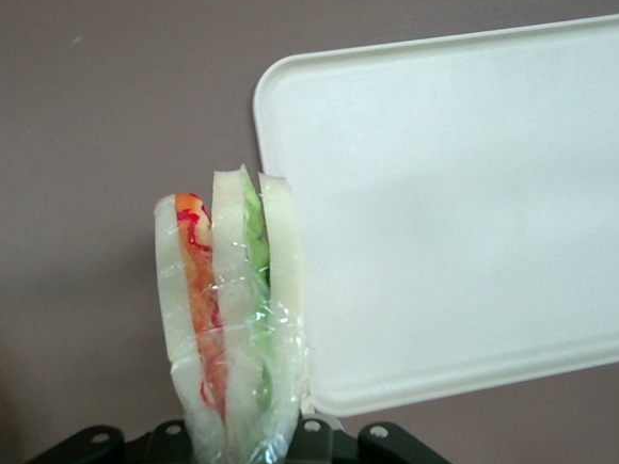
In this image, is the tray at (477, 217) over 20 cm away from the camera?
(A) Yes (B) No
A

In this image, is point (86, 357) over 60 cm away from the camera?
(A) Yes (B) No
B

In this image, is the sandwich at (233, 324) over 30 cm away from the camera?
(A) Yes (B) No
B

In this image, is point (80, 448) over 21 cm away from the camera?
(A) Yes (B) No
B

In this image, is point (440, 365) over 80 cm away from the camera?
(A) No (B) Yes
A

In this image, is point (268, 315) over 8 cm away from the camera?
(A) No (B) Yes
B

